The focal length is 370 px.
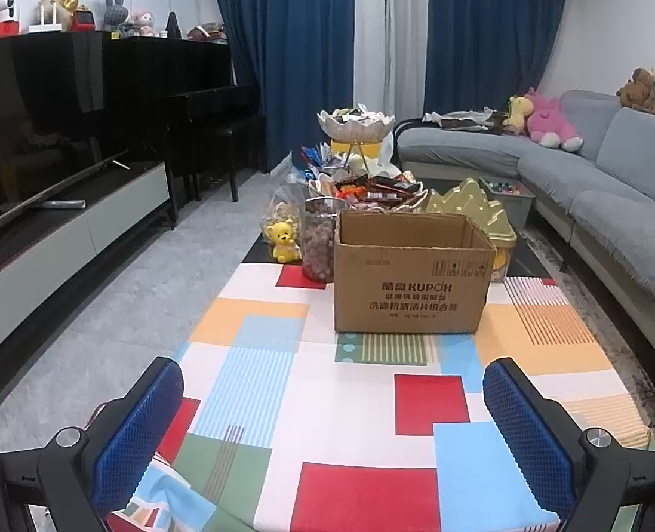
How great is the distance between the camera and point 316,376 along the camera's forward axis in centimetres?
49.6

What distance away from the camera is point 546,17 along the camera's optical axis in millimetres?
2115

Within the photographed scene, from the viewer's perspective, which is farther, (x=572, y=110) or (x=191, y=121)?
(x=572, y=110)

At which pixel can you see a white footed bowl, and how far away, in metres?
[356, 128], 0.808 metres

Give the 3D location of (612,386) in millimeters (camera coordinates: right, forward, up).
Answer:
(444, 423, -192)

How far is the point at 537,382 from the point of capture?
1.496ft

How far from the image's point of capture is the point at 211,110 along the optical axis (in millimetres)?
1951

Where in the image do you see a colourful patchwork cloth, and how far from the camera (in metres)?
(368, 424), 0.421 metres

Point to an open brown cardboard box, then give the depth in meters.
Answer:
[412,283], 0.518 meters

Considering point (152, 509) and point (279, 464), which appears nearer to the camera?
point (152, 509)

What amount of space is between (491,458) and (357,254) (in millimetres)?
320

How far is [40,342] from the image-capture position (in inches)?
41.42

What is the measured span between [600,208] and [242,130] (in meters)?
2.11

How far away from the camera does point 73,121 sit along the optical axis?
1.34 meters

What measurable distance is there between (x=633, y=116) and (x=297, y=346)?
2.33 m

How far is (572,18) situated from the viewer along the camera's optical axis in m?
2.08

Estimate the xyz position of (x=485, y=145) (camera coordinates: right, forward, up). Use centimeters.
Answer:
(97.5, 202.8, 73.9)

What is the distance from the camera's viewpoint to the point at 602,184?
1.39 metres

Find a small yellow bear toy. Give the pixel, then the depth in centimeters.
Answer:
(282, 240), 75.9 centimeters

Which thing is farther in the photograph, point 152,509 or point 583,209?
point 583,209

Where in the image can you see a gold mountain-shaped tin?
[475, 212]

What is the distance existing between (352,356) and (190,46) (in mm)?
2404
